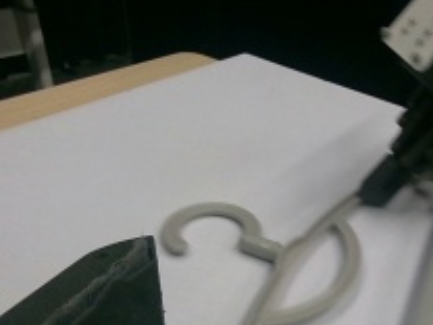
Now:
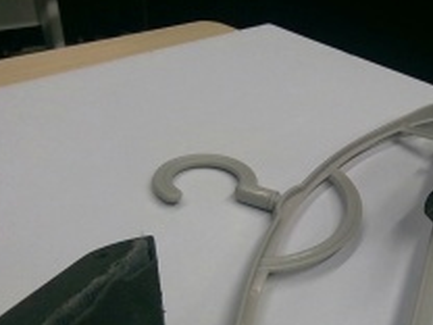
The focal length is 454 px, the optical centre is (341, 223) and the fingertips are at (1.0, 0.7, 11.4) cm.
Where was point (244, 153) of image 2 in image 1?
[247, 201]
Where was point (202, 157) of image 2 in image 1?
[209, 205]
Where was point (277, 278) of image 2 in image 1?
out of view
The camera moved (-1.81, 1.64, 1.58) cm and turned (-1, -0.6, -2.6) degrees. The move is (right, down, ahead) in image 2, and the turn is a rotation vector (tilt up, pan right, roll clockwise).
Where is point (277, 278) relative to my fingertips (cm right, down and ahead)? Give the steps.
Same point in image 1: out of view, so can't triangulate
Estimated depth ≈ 25.4 cm
Right of the camera = (x - centre x) × depth / focal length = (277 - 341) × 25.4 / 454 = -3.6 cm
Down from the camera = (y - centre y) × depth / focal length = (278 - 223) × 25.4 / 454 = 3.1 cm
Offset = (right, down, depth) - fingertips = (-3.6, 3.1, 25.4) - (1.0, 0.7, 11.4) = (-4.6, 2.4, 14.0) cm
Is that point where the fingertips would close? no
